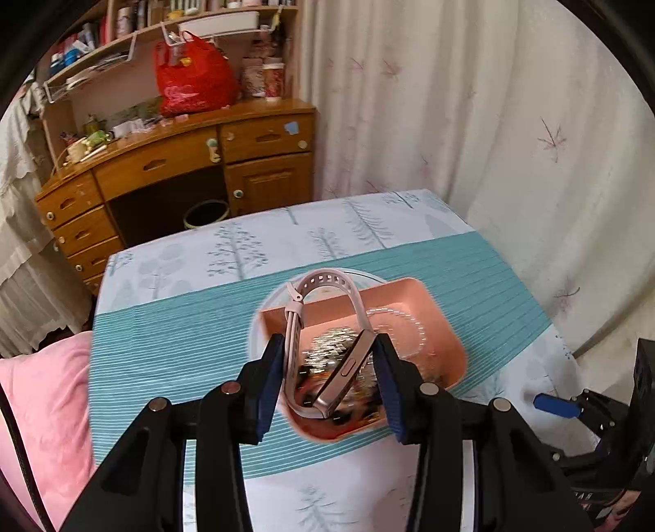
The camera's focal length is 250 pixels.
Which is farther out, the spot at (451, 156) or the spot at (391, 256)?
the spot at (451, 156)
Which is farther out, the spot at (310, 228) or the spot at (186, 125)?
the spot at (186, 125)
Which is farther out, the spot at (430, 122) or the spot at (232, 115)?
the spot at (232, 115)
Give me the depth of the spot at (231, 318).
0.273 meters
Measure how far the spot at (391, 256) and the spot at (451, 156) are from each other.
0.296 meters
